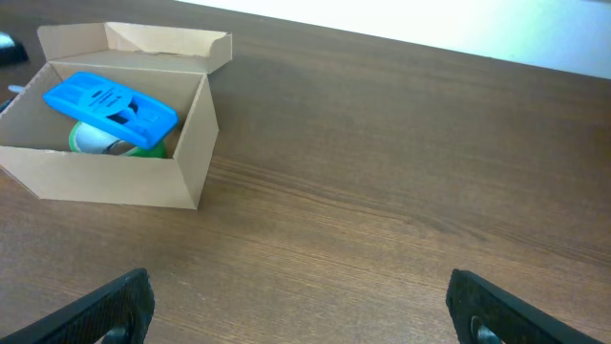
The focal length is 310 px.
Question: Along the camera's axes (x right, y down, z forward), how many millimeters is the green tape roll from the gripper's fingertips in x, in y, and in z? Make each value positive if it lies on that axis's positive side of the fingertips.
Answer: [-246, -71, 261]

